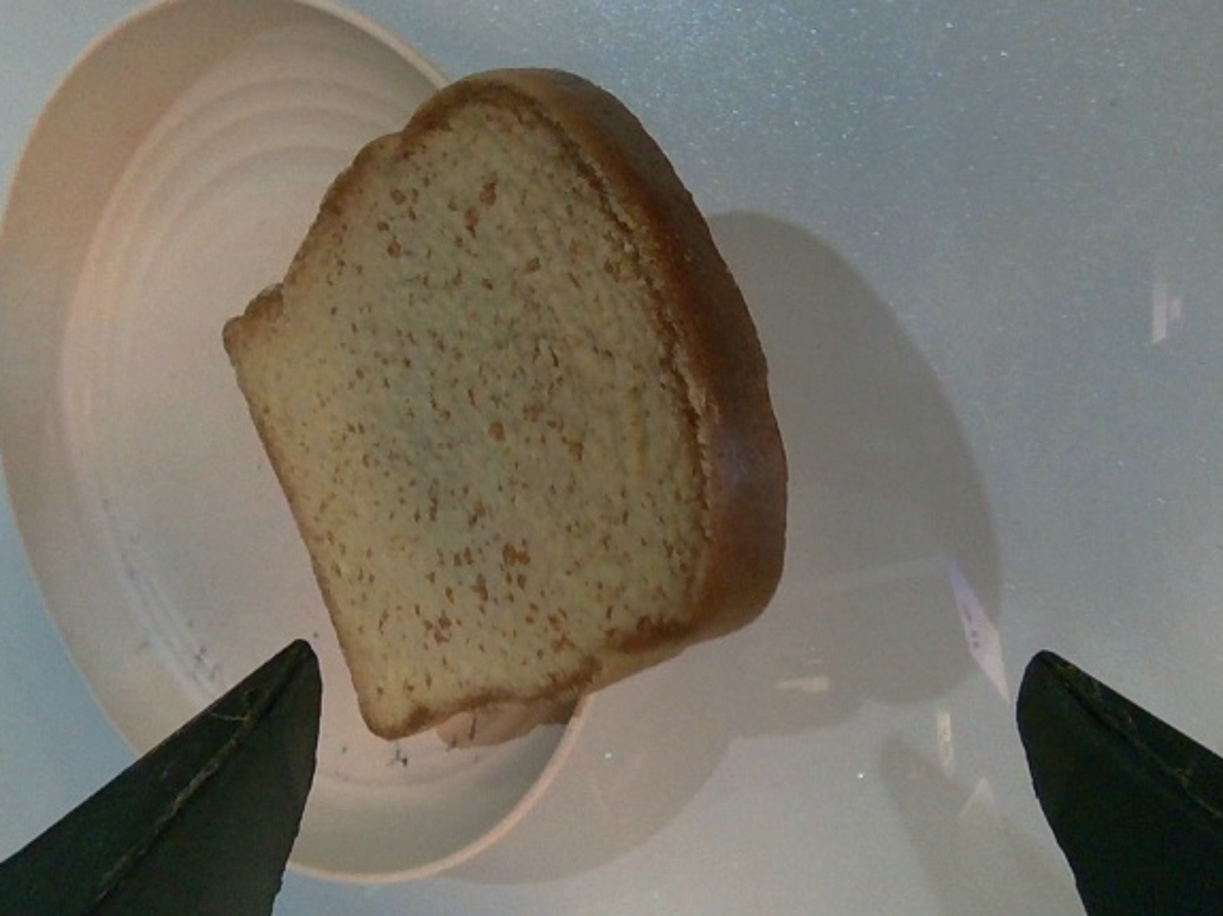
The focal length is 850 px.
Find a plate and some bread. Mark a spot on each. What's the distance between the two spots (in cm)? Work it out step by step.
Plate: at (109, 288), depth ≈ 25.1 cm
Bread: at (493, 416), depth ≈ 14.4 cm
Gap across the image ≈ 13.6 cm
Depth gap = 25.1 - 14.4 = 10.7 cm
Distance = sqrt(gap across the image^2 + depth gap^2) = sqrt(13.6^2 + 10.7^2) = 17.3 cm
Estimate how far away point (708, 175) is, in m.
0.17
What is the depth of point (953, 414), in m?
0.16
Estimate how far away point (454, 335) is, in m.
0.15
